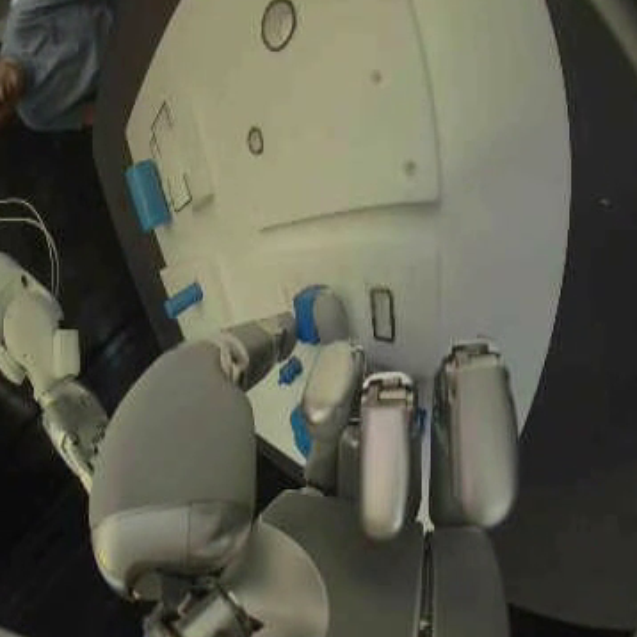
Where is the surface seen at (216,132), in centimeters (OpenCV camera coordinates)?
(-6.6, -10.3, 13.8)

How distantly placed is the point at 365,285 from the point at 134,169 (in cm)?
24.0

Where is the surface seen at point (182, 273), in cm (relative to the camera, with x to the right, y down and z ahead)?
(-15.5, -4.5, 25.0)

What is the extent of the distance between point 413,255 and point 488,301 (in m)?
0.037

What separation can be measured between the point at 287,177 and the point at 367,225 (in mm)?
46

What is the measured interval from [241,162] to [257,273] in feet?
0.213

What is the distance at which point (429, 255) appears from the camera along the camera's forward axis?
0.323 feet

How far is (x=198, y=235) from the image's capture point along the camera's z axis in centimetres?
20.6

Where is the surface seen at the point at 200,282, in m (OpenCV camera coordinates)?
(-0.120, -0.032, 0.230)

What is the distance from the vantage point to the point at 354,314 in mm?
131

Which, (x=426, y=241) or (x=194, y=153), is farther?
(x=194, y=153)

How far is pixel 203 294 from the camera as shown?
231 mm

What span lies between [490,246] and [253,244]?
0.142 m

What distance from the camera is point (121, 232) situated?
1.302ft

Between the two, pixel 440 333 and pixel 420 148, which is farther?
pixel 440 333

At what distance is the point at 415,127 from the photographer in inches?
3.09

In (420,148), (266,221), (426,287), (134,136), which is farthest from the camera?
(134,136)

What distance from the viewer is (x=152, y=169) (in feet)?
0.642

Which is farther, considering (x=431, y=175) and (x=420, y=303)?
(x=420, y=303)

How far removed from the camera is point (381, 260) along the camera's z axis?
11.1 cm

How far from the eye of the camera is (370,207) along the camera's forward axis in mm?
107

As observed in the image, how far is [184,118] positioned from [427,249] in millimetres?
175

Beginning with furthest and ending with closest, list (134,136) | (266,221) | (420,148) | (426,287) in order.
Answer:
(134,136) > (266,221) > (426,287) > (420,148)
